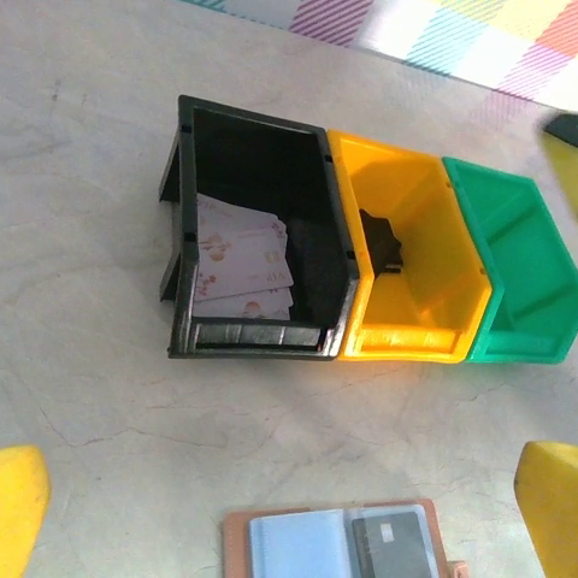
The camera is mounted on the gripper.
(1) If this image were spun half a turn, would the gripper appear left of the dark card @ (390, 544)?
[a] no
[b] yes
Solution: [a]
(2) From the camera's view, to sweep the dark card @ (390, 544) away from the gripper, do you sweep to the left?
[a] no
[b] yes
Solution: [a]
